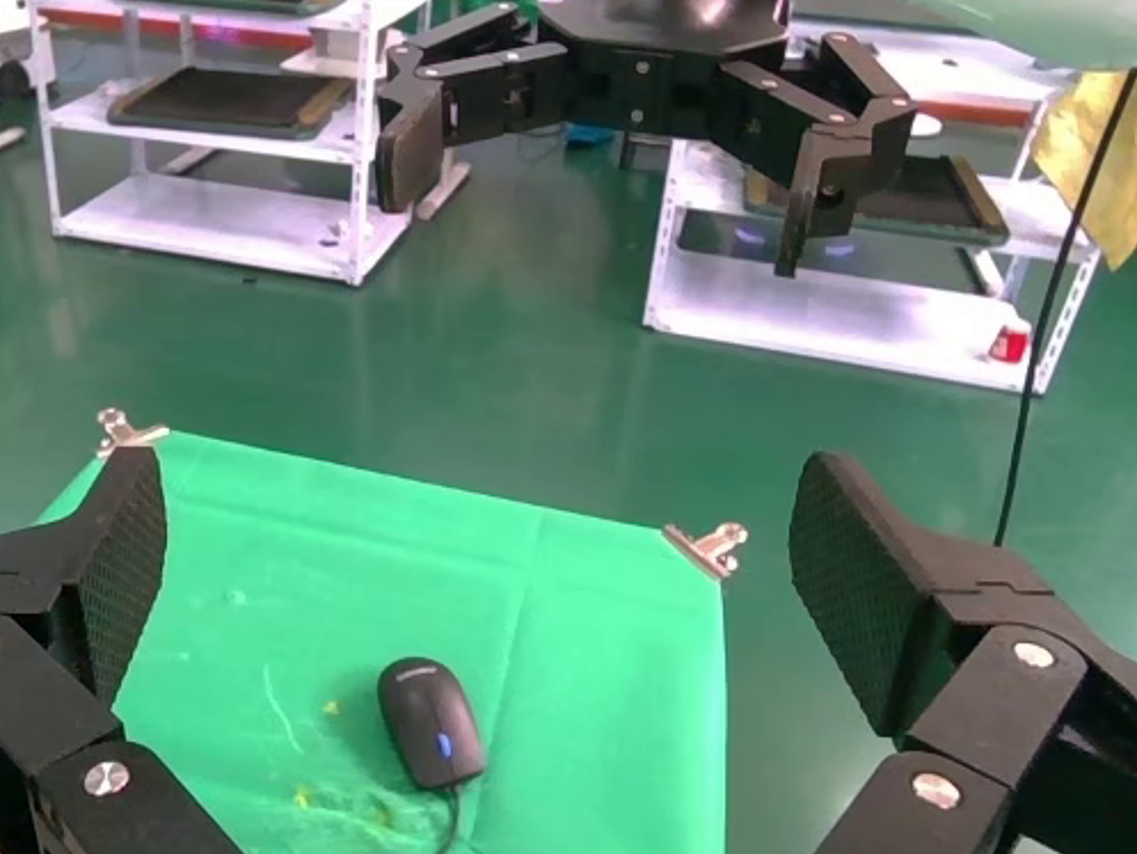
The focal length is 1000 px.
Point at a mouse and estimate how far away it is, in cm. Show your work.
Location: (433, 720)
Edges: (404, 660), (458, 786)
Size in the image = sqrt((458 - 404)^2 + (786 - 660)^2) = 137 px
True size ≈ 9.3 cm
Depth = focal length * true size / size in the image = 1000 * 9.3 / 137 = 67.9 cm
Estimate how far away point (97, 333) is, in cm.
233.1
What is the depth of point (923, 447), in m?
2.07
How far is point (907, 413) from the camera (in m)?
2.17
